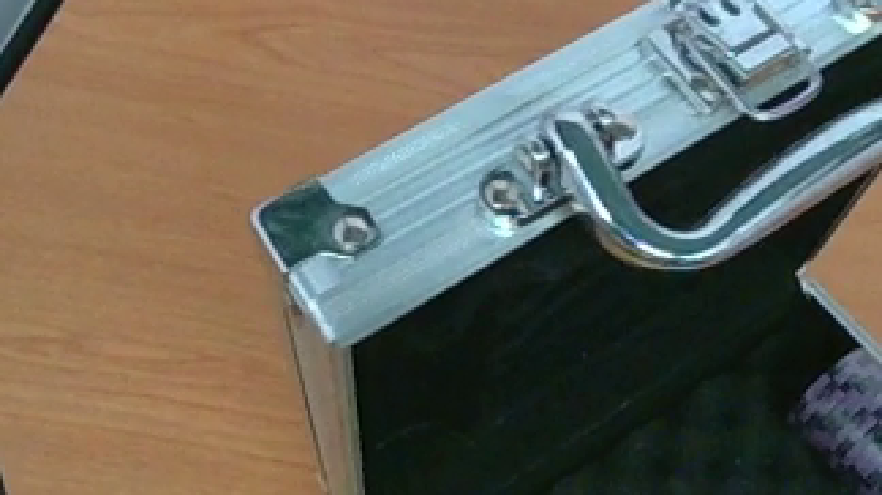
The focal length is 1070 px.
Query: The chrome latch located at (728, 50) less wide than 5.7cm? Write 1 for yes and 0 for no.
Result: 1
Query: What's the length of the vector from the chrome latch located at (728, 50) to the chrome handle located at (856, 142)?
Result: Around 3.2cm.
